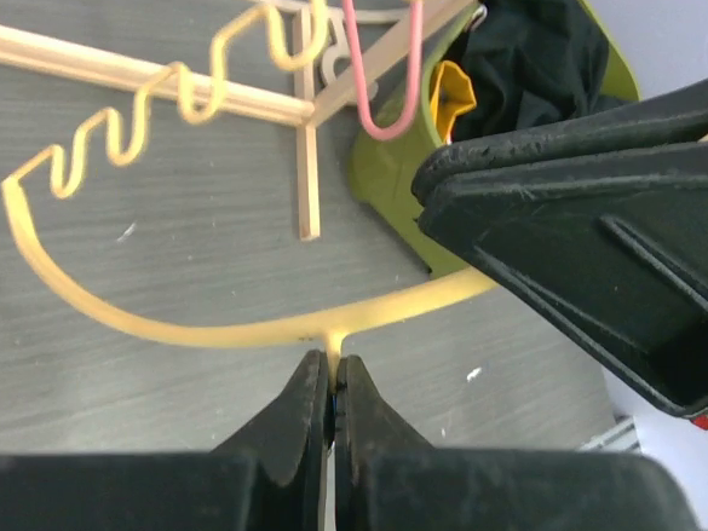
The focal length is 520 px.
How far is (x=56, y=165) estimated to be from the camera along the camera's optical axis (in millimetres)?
439

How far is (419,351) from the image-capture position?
634 mm

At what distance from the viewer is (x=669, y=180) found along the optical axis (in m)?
0.10

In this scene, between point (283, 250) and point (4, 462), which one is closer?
point (4, 462)

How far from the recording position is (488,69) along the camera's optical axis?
1.674 feet

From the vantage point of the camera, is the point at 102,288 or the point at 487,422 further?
the point at 487,422

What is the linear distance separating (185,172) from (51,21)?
17.6 cm

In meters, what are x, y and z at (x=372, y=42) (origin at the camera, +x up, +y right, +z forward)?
(0.287, 0.023, 0.680)

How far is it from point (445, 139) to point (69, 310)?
0.38 meters

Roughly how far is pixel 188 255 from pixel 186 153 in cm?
10.5

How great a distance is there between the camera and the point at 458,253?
111mm

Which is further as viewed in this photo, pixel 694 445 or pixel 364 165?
pixel 694 445

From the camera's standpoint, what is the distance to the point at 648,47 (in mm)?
758

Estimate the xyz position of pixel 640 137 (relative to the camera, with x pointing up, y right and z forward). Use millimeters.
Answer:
(28, 62, 115)

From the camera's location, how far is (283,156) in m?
0.58

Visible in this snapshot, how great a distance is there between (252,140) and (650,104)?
0.49m

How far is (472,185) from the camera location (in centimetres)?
10.3

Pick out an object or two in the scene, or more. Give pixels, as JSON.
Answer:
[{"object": "bare yellow plastic hanger", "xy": [186, 334]}]
